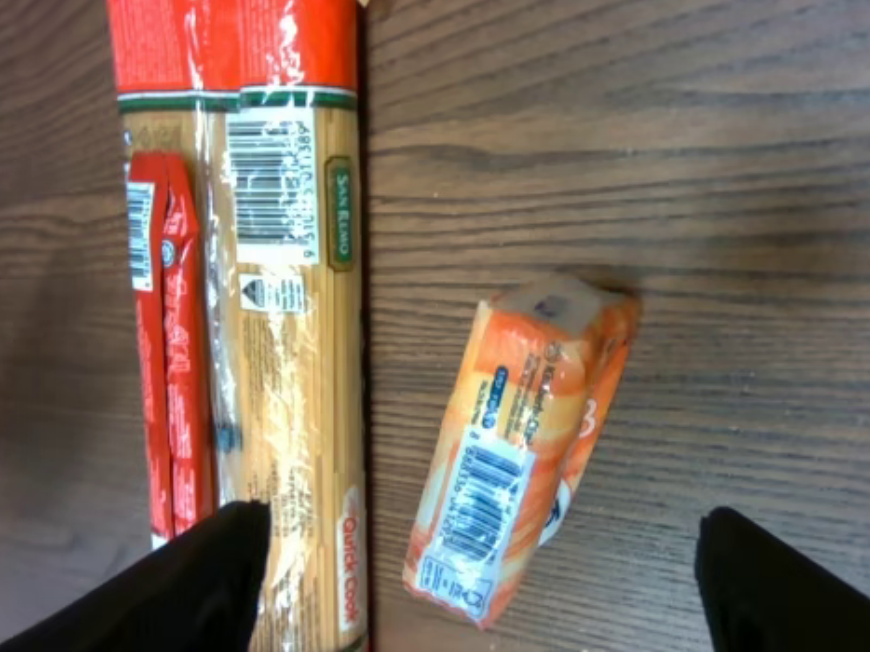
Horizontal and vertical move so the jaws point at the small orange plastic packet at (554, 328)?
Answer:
Right by 1.3 centimeters / up by 1.9 centimeters
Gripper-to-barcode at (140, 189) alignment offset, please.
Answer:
Left by 10.4 centimeters / up by 3.0 centimeters
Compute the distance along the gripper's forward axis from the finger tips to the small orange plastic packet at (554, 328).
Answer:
Approx. 3.5 centimeters
